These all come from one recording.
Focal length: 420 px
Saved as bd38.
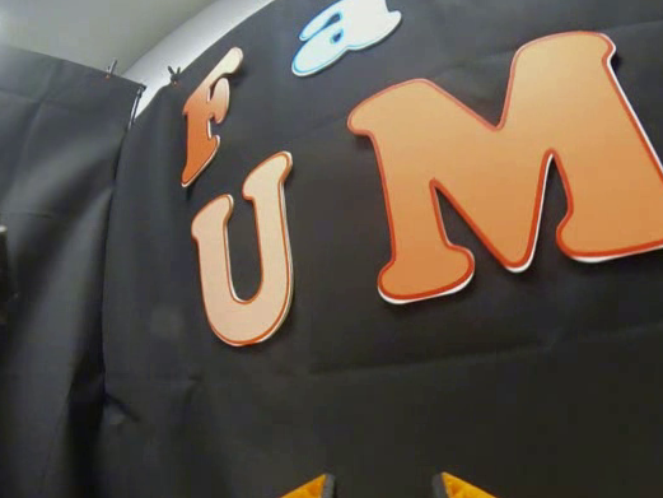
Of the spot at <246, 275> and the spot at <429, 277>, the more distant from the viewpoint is the spot at <246, 275>.
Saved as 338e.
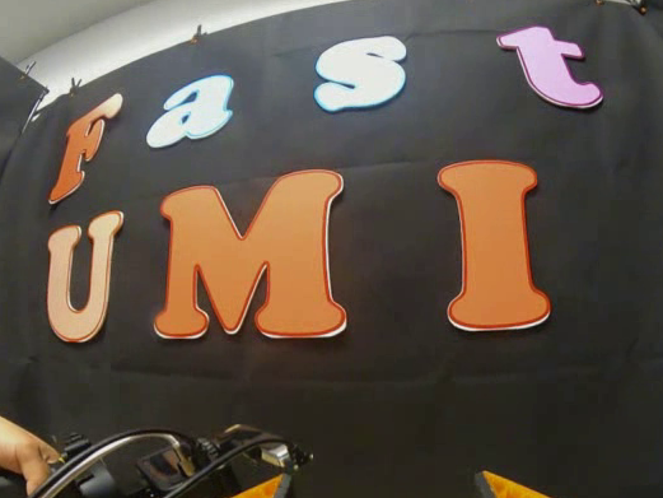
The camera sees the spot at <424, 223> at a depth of 57.3 cm.
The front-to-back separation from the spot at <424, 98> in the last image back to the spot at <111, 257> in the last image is 10.5 cm.
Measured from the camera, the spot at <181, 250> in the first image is 82.9 cm away.
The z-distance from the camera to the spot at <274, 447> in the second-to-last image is 54.9 cm.
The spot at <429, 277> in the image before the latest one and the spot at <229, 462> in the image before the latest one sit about 52.6 cm from each other.
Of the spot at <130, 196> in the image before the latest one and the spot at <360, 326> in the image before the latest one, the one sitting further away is the spot at <130, 196> in the image before the latest one.
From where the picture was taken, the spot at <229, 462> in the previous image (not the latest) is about 61.9 cm away.
